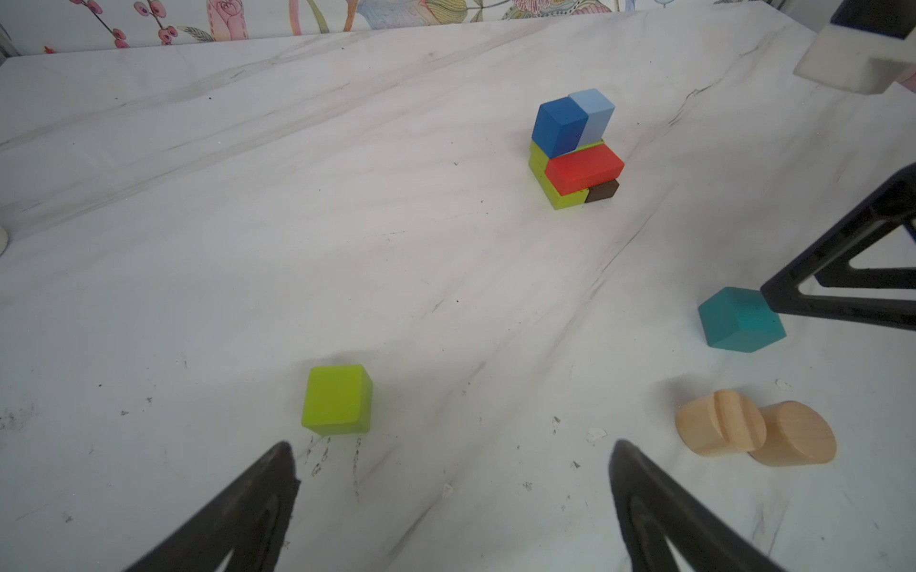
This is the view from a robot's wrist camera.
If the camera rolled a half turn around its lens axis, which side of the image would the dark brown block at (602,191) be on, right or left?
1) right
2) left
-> 2)
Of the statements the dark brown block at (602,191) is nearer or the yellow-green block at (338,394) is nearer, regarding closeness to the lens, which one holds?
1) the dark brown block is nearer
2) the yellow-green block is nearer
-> 2)
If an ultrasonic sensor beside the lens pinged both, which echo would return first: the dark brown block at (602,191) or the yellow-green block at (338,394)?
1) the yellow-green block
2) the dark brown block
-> 1)
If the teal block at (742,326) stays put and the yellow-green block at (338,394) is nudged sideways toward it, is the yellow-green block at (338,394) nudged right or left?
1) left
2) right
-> 2)
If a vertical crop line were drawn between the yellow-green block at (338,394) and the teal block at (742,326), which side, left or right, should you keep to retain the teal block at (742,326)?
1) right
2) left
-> 1)
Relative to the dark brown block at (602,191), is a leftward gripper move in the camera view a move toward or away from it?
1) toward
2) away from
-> 2)
